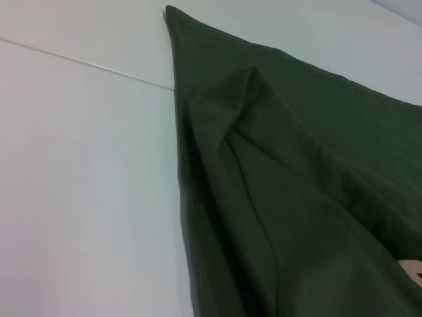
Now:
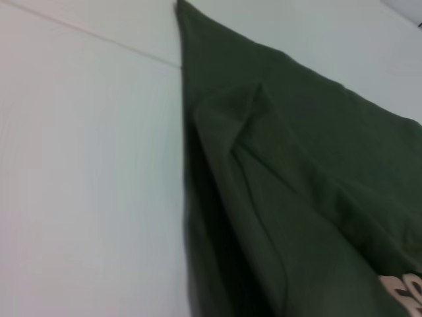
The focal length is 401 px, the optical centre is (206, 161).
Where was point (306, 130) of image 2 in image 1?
[326, 151]
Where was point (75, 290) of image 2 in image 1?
out of view
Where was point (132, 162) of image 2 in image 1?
[123, 196]
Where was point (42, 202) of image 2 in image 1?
[13, 249]
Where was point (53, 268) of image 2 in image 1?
out of view
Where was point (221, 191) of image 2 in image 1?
[228, 223]
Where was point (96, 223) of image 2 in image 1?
[77, 270]
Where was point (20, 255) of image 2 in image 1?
out of view
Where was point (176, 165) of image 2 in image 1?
[176, 197]
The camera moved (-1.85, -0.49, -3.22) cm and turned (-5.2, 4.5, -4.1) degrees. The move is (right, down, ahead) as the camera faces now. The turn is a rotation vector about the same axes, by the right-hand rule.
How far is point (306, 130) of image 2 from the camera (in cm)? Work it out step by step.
In image 1: (326, 151)
Lens distortion: small
With the camera's turn undone = (326, 151) rotated by (5.2, -4.5, 4.1) degrees = (295, 122)
Shift in x = 295 - 306 = -11 px
Pixels from centre = 295 - 206 = 89 px
Depth = (focal length × move right - pixels from centre × move ahead) / shift = (401 × (-1.85) - 89 × (-3.22)) / (-11) = (-741.85 - (-286.58)) / (-11) = -455.27 / (-11) = 41.4 cm
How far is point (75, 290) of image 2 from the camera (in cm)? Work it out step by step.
In image 1: out of view, so can't triangulate
Depth ≈ 19.4 cm
